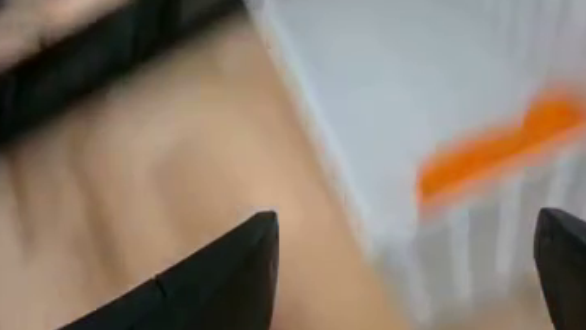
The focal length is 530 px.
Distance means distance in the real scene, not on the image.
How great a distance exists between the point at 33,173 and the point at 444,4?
12.17 inches

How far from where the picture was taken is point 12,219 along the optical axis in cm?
37.6

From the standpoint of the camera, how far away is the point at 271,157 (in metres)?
0.340

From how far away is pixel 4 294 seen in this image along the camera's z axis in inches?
13.63

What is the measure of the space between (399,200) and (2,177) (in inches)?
11.07

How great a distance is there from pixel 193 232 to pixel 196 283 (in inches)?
10.18

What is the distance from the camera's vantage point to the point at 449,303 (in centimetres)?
23.7

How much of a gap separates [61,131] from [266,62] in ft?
0.517

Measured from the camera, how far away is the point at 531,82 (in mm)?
305

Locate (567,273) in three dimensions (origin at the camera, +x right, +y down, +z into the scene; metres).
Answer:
(0.047, 0.019, 0.087)

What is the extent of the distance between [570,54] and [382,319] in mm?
168

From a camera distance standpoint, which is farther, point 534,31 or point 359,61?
point 359,61

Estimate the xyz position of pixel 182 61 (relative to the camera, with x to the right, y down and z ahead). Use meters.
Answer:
(-0.082, -0.079, 0.410)

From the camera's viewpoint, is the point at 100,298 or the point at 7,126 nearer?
the point at 100,298

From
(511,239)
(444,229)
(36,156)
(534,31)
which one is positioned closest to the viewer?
(444,229)

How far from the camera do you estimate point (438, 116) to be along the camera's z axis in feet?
1.029

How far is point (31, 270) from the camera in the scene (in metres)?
0.350

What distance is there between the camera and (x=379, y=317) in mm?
270

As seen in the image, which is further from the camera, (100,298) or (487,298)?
(100,298)

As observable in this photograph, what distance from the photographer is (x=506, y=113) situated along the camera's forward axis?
301 mm

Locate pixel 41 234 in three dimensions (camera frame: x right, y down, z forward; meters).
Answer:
(-0.158, 0.044, 0.362)

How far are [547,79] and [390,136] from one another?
0.098 meters

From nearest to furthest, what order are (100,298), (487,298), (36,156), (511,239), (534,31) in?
1. (511,239)
2. (487,298)
3. (534,31)
4. (100,298)
5. (36,156)
